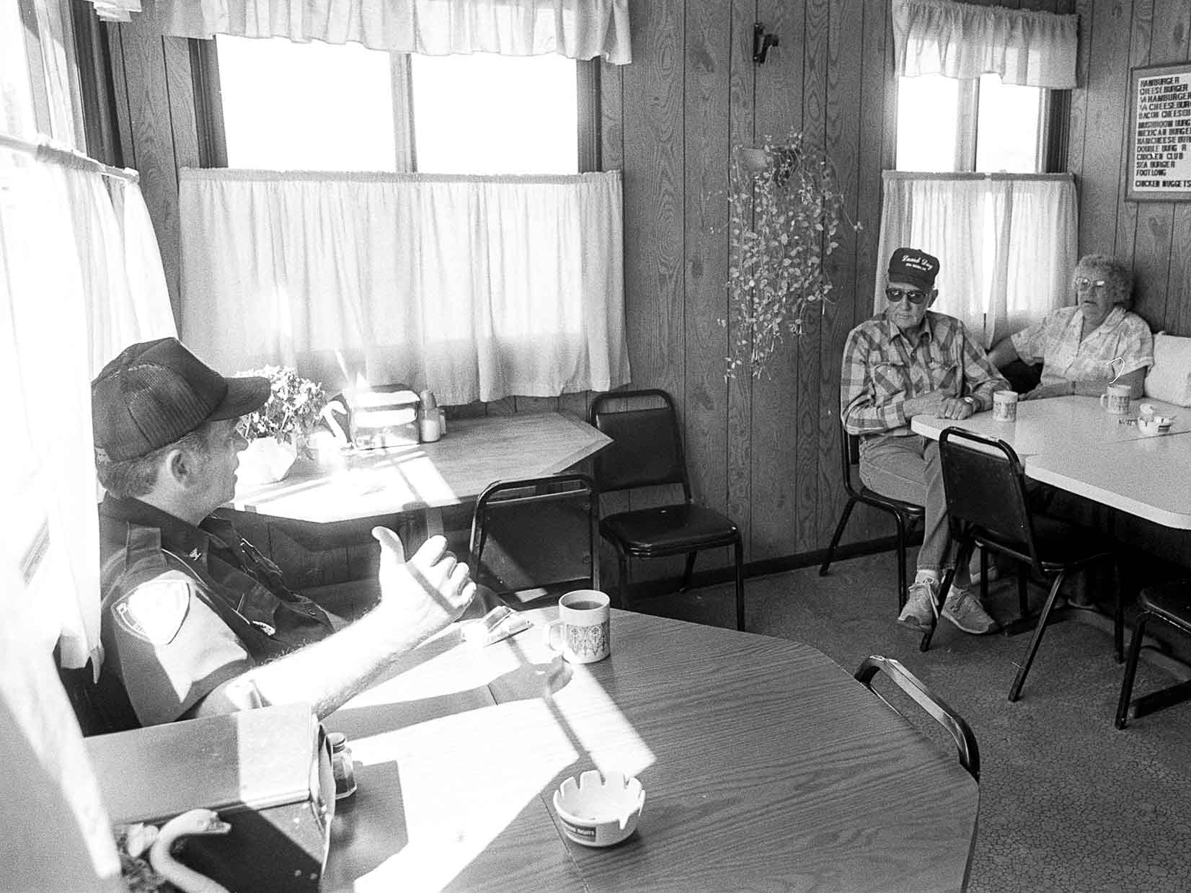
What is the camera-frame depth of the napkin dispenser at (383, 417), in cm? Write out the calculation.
Opposite edges: (349, 417), (419, 417)
True span across the view ≈ 22.3 cm
Apparent span = 419 − 349 = 70 px
Focal length ≈ 1020 px
Distance = focal length × true span / apparent span = 1020 × 22.3 / 70 = 324.9 cm
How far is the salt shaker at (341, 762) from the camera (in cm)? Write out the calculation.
Opposite edges: (337, 732), (347, 798)
True span across the view ≈ 8.8 cm
Apparent span = √((347 − 337)² + (798 − 732)²) = 67 px
Distance = focal length × true span / apparent span = 1020 × 8.8 / 67 = 134.0 cm
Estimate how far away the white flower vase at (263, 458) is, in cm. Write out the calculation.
Opposite edges: (238, 456), (297, 456)
True span across the view ≈ 16.7 cm
Apparent span = 297 − 238 = 59 px
Distance = focal length × true span / apparent span = 1020 × 16.7 / 59 = 288.7 cm
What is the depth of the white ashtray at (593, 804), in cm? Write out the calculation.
Opposite edges: (551, 804), (645, 804)
True span across the view ≈ 12.1 cm
Apparent span = 645 − 551 = 94 px
Distance = focal length × true span / apparent span = 1020 × 12.1 / 94 = 131.3 cm
